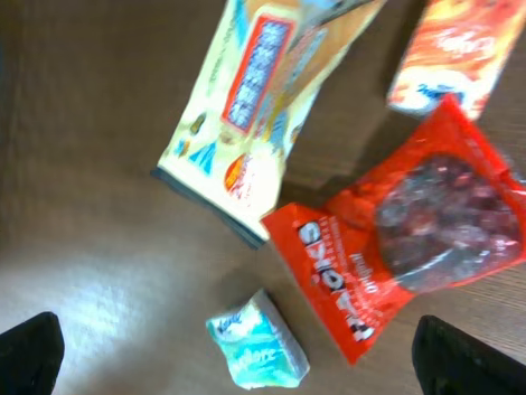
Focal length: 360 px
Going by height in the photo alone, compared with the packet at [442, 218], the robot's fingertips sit lower.
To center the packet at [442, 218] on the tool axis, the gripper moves 0.124 m to the right and 0.030 m down.
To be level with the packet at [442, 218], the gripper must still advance 0.124 m.
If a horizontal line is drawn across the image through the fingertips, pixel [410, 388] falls below it.
